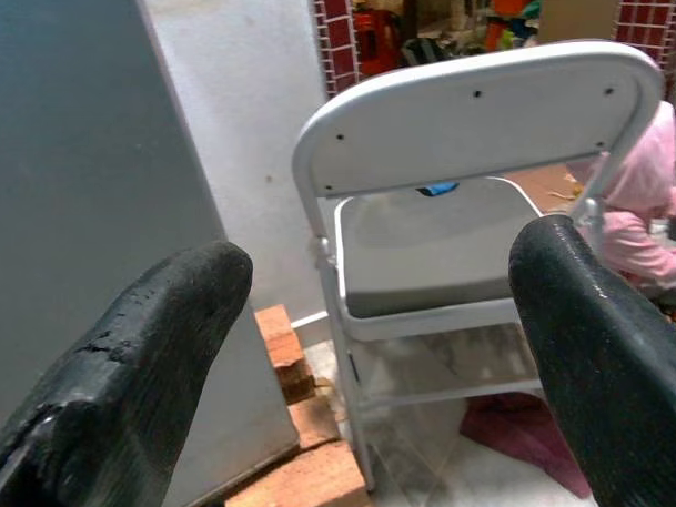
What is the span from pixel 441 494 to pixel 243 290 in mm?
921

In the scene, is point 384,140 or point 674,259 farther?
point 674,259

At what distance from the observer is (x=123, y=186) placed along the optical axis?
0.448 meters

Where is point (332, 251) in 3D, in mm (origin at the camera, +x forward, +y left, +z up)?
(844, 11, 5)

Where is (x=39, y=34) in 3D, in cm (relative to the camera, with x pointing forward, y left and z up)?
(36.2, 24.6, 18.0)

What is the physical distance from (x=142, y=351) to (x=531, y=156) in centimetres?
58.7

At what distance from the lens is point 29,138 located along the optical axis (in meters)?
0.390

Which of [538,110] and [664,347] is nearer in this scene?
[664,347]

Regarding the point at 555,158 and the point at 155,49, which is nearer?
the point at 155,49

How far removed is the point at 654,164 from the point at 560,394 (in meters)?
0.935

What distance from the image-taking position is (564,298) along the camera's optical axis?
0.257 ft

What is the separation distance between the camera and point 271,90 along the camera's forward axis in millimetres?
881

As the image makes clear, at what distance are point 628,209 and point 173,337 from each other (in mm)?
1025

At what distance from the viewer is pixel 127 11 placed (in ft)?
1.264

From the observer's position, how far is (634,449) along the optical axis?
0.206 feet

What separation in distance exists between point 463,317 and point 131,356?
2.222ft

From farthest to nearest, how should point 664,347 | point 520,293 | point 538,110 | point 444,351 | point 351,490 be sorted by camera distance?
point 444,351 → point 351,490 → point 538,110 → point 520,293 → point 664,347

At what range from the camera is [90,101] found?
401 millimetres

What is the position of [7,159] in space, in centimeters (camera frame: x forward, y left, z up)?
(38.9, 29.2, 8.3)

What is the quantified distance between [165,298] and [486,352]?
105.5cm

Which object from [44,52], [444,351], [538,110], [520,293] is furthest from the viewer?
[444,351]

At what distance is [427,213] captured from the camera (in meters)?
0.892

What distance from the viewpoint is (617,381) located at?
2.55 inches
